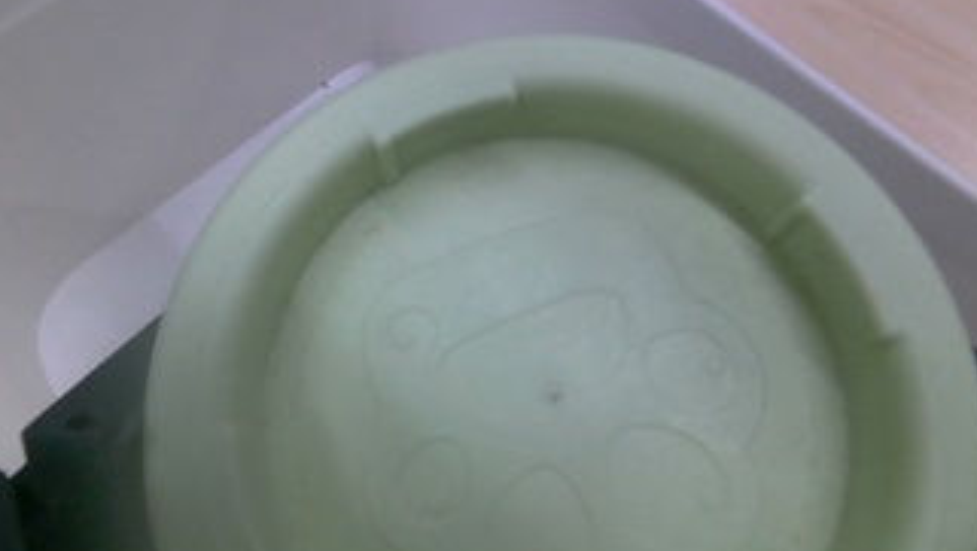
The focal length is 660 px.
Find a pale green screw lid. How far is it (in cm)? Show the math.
Pixel: (567, 394)
Edge pixels: (159, 340), (966, 340)
Size in the image = 966 - 159 = 807 px
True size: about 7.9 cm
Distance from the camera = focal length * true size / size in the image = 660 * 7.9 / 807 = 6.5 cm
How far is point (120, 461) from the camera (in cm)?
6.4
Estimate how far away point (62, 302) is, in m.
0.209
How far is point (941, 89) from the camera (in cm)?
24.1
